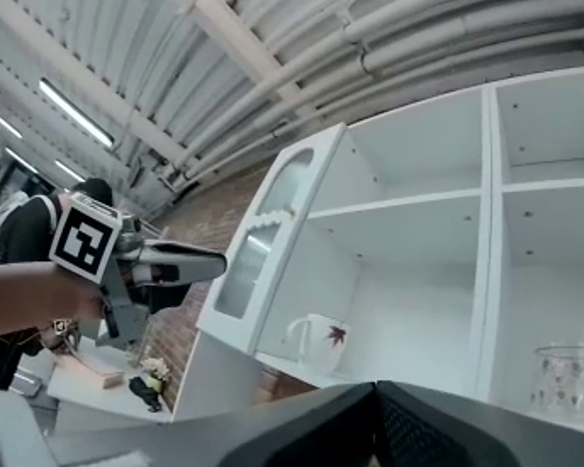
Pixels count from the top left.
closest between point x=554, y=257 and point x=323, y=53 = point x=554, y=257
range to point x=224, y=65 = 1.998 m
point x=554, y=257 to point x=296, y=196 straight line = 0.600 m
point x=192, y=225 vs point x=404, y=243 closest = point x=404, y=243
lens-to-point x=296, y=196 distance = 0.664 m
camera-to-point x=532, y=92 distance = 0.351 m
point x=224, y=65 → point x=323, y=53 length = 1.194 m
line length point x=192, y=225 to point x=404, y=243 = 2.513 m
